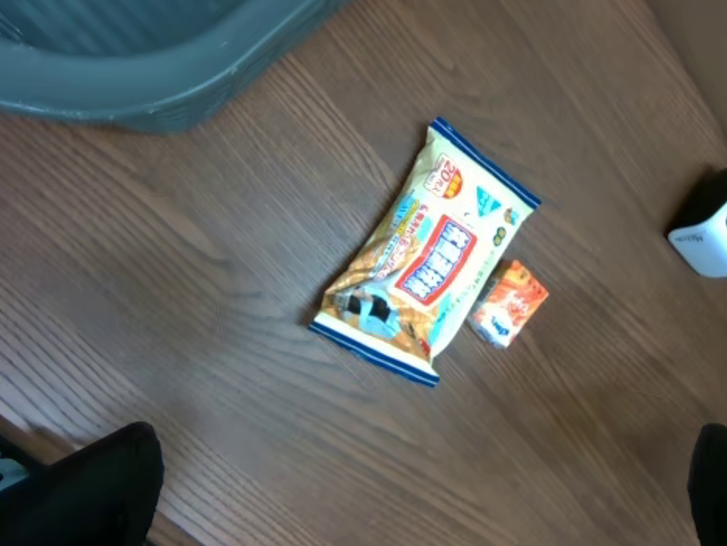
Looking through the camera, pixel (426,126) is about four hundred eighty-one millimetres away.
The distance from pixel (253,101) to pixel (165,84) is one hundred thirty-eight millimetres.
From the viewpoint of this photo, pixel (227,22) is three hundred twenty-four millimetres away.
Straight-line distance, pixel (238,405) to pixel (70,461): three hundred seventy-nine millimetres.
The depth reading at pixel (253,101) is four hundred thirty-nine millimetres.
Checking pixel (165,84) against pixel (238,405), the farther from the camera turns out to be pixel (238,405).
